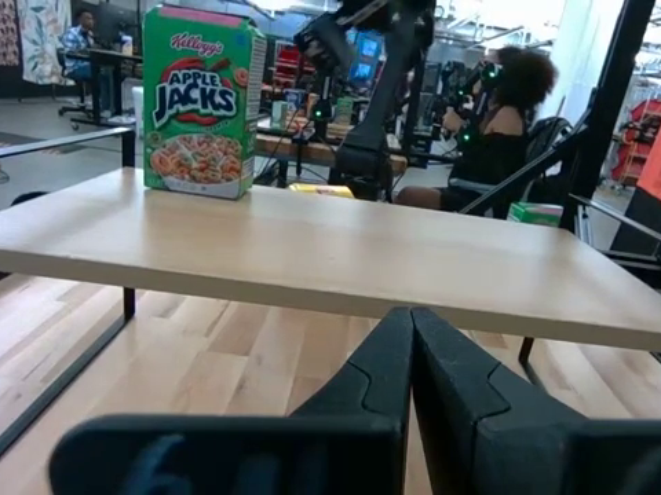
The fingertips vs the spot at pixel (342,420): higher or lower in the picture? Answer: Higher.
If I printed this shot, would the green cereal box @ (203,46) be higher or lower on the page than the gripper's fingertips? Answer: Higher.
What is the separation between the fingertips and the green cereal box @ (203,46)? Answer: 23.1 centimetres.
